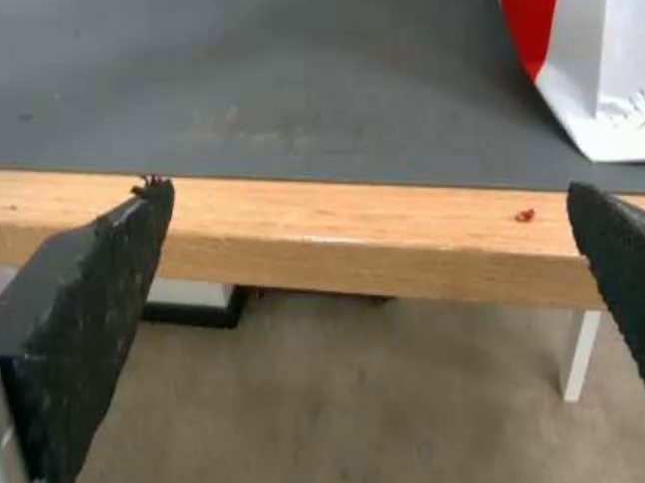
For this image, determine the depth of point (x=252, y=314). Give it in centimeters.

It's 133.1 centimeters away.

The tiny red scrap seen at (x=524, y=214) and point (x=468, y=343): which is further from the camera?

Point (x=468, y=343), I'd say.

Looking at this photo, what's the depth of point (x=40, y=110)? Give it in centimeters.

About 32.2 centimeters from the camera.

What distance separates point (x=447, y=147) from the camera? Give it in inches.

Roughly 10.4 inches from the viewpoint.

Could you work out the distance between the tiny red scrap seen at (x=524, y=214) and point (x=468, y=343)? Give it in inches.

About 40.9 inches.

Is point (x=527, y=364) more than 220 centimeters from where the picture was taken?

no

